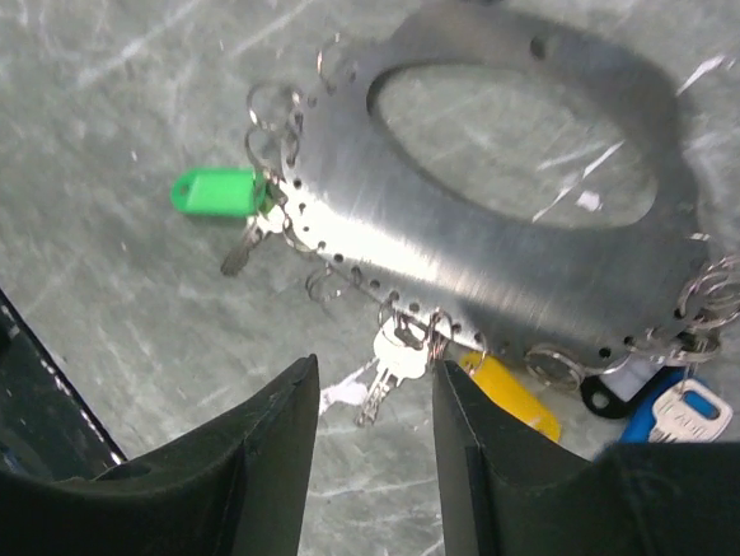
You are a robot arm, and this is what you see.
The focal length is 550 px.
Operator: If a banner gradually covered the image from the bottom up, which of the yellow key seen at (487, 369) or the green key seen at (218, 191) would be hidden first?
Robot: The yellow key.
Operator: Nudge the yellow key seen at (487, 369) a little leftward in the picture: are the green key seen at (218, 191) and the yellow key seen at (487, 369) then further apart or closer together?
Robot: Closer together.
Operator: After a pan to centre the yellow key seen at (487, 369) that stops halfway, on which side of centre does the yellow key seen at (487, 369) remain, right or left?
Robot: Right.
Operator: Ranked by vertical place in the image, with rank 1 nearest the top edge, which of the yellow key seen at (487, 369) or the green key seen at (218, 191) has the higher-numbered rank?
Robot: The yellow key.
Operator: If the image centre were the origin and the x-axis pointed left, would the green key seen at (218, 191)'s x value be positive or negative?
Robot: Positive.
